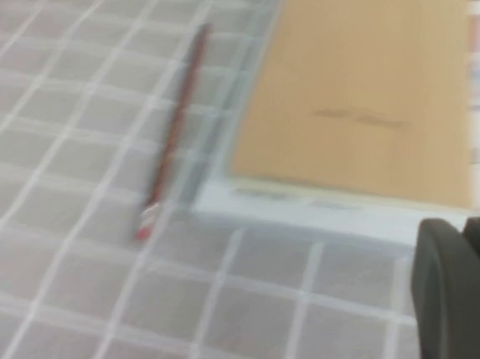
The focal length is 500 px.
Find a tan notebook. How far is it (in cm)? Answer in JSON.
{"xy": [360, 100], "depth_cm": 32.5}
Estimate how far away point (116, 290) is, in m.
0.285
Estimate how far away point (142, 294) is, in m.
0.283
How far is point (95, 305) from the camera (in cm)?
28.1
